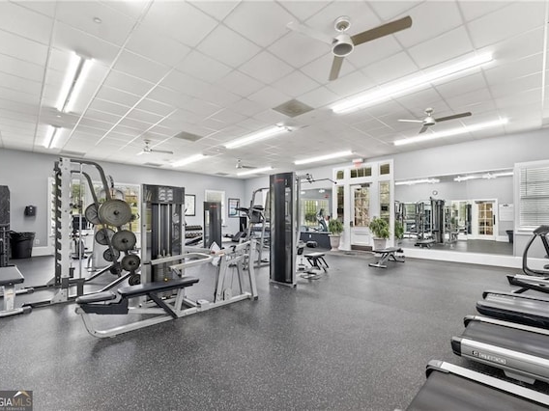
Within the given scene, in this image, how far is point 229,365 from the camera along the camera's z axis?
89.5 inches

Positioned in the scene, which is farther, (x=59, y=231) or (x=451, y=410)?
(x=59, y=231)

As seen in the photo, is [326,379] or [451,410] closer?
[451,410]

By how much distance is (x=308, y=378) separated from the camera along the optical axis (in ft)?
6.81

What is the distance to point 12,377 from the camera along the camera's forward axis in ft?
7.04

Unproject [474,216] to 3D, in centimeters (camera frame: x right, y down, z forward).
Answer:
(859, 48, 1131)

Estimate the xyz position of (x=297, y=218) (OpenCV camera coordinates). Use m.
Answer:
(0.43, 0.24, 4.99)

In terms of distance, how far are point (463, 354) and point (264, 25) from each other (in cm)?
358

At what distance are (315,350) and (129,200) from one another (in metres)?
9.72

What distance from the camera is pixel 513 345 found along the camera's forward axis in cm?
201

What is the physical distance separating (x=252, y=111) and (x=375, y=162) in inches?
213

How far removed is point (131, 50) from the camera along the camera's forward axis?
330 cm

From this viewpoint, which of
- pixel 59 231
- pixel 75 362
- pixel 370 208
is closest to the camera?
pixel 75 362

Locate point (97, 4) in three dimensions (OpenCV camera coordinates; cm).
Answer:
(-169, -192, 259)

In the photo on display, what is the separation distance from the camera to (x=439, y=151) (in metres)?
7.57

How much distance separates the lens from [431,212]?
998 cm

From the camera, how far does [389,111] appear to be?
5.07 metres

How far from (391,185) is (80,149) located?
9.50 metres

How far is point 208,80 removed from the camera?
13.1ft

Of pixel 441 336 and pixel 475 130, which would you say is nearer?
pixel 441 336

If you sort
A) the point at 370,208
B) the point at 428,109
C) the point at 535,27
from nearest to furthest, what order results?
the point at 535,27 → the point at 428,109 → the point at 370,208

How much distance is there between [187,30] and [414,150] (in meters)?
7.19

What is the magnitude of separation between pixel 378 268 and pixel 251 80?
498 cm
